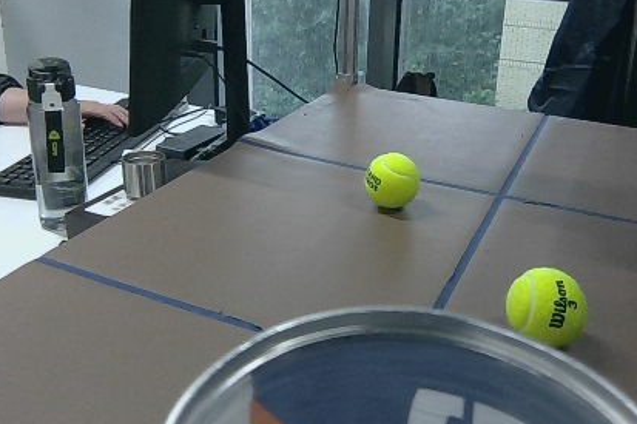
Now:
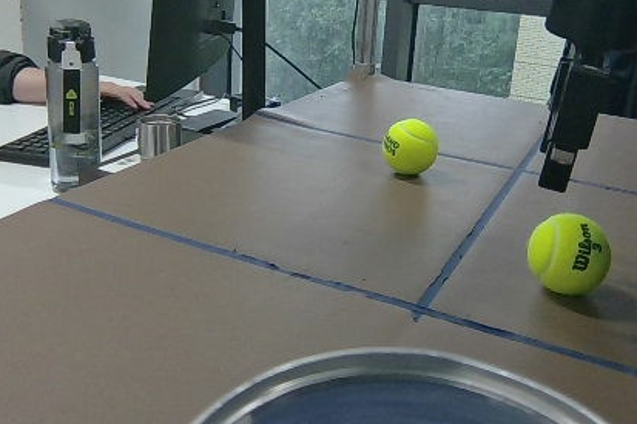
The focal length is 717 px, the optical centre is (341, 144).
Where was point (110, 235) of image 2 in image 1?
[98, 299]
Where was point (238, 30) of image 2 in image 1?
[219, 49]
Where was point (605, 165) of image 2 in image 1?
[584, 187]
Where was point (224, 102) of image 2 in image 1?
[210, 114]
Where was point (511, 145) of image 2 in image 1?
[493, 165]
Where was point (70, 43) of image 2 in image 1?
[49, 85]
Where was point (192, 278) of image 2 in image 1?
[180, 348]
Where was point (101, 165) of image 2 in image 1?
[87, 206]
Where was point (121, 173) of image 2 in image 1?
[107, 220]
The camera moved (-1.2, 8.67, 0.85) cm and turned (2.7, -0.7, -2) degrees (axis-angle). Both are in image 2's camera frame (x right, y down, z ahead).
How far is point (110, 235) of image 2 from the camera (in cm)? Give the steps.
Same point in image 1: (98, 299)
Lens distortion: small
Without the rotation = (98, 299) rotated by (-2.7, 0.7, 2) degrees = (99, 325)
Parallax in y = 325 - 235 = 90 px
Pixels from centre = 325 - 144 = 181 px
Depth = (focal length × move down - pixels from centre × move ahead) / parallax = (717 × 8.67 - 181 × 0.85) / 90 = (6216.39 - 153.85) / 90 = 6062.54 / 90 = 67.4 cm
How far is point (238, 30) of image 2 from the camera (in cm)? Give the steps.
Same point in image 1: (219, 49)
Lens distortion: small
Without the rotation = (219, 49) rotated by (-2.7, 0.7, 2) degrees = (231, 79)
Parallax in y = 79 - 30 = 49 px
Pixels from centre = 79 - 144 = -65 px
Depth = (focal length × move down - pixels from centre × move ahead) / parallax = (717 × 8.67 - (-65) × 0.85) / 49 = (6216.39 - (-55.25)) / 49 = 6271.64 / 49 = 128.0 cm
